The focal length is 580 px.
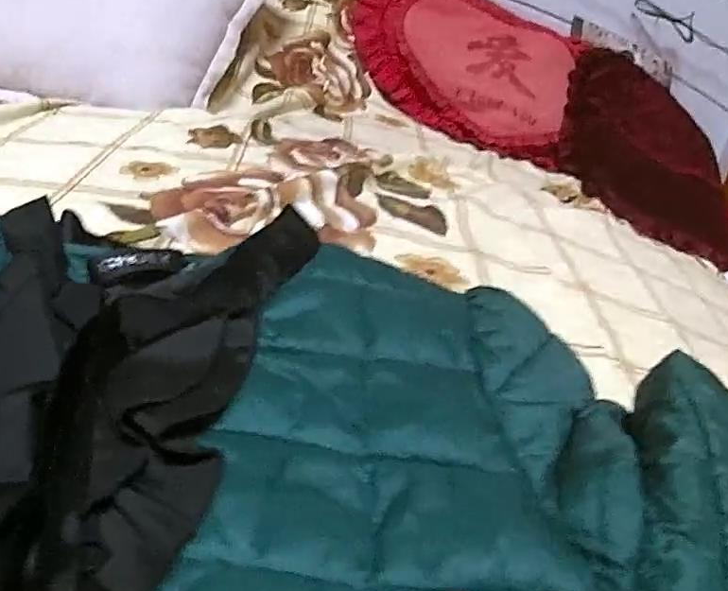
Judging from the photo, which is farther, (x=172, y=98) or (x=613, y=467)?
(x=172, y=98)

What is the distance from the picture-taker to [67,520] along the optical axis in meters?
0.139

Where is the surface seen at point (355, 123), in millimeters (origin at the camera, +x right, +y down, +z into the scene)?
(0, -248, 817)

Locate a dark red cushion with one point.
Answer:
(647, 114)

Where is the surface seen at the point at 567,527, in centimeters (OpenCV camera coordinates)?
(8.0, 7.8, 19.5)

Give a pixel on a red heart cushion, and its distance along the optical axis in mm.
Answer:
[486,58], 907 mm

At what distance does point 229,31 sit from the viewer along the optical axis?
2.212 ft

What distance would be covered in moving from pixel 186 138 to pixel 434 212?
231 mm

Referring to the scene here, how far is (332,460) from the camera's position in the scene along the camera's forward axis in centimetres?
19.9

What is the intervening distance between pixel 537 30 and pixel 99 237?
932mm

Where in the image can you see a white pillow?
[108, 1]

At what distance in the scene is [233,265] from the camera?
26.3cm

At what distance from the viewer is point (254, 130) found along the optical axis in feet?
1.813

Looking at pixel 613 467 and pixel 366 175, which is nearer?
pixel 613 467

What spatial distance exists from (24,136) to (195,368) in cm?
39.5

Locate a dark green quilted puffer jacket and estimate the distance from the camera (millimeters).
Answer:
[354,445], 207 millimeters

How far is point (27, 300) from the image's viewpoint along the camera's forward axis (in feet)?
0.689

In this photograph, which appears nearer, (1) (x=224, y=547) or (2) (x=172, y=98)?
(1) (x=224, y=547)

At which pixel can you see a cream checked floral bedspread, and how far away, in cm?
(543, 237), 53.3 cm

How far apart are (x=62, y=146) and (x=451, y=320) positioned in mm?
374

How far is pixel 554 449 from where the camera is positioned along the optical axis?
0.742ft

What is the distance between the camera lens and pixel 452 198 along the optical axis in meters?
0.536
